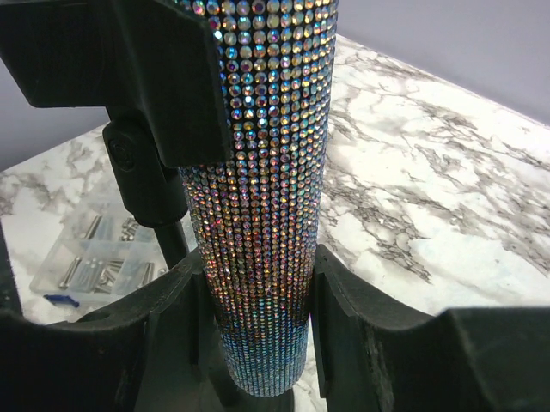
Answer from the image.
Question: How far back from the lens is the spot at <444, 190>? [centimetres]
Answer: Approximately 43.3 cm

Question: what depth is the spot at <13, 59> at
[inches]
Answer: Approximately 3.2 in

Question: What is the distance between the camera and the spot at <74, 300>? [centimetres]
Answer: Approximately 35.1 cm

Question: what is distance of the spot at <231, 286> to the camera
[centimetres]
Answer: Approximately 10.1 cm

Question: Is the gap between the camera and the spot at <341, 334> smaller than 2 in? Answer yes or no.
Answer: No

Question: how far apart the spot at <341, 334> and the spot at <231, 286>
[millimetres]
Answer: Approximately 36 mm

